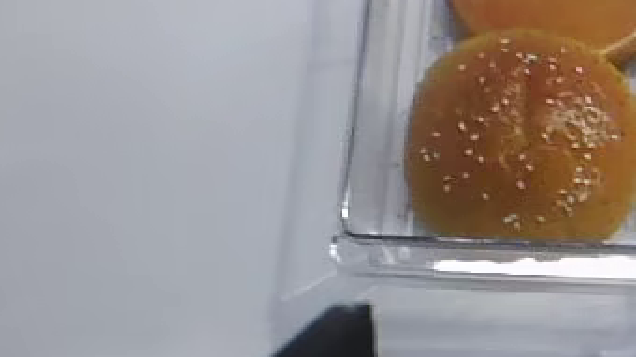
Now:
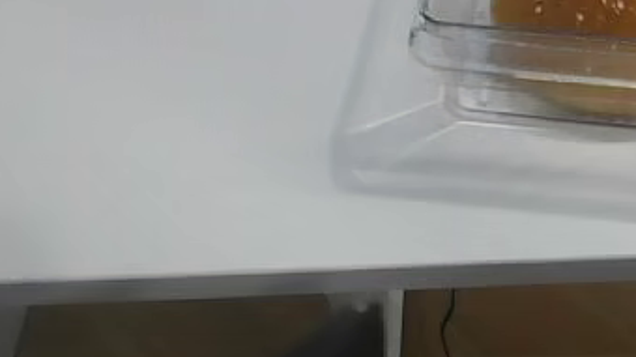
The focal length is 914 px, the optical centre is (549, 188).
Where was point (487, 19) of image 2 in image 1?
[401, 167]
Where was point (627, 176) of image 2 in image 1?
[538, 324]
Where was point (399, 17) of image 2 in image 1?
[318, 169]
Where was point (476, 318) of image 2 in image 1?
hidden
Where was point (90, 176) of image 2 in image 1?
out of view
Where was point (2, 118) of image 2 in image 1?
out of view
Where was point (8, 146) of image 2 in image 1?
out of view
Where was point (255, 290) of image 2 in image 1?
out of view
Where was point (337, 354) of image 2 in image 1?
on the gripper
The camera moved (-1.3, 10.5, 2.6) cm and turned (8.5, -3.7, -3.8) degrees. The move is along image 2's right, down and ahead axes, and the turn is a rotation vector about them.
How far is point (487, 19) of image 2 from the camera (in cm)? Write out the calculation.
In image 1: (401, 167)
Lens distortion: small
Corrected for the turn = (401, 167) rotated by (-8.5, 3.7, 3.8) degrees = (457, 295)
Shift in y = 295 - 19 = 276 px
Pixels from centre = 295 - 188 = 107 px
Depth = (focal length * move down - pixels from centre * move ahead) / shift = (914 * 10.5 - 107 * 2.6) / 276 = (9597 - 278.2) / 276 = 9318.8 / 276 = 33.8 cm
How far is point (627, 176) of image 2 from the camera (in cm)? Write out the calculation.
In image 1: (538, 324)
Lens distortion: small
Corrected for the turn = (538, 324) rotated by (-8.5, 3.7, 3.8) degrees = (584, 468)
Shift in y = 468 - 176 = 292 px
Pixels from centre = 468 - 188 = 280 px
Depth = (focal length * move down - pixels from centre * move ahead) / shift = (914 * 10.5 - 280 * 2.6) / 292 = (9597 - 728) / 292 = 8869 / 292 = 30.4 cm
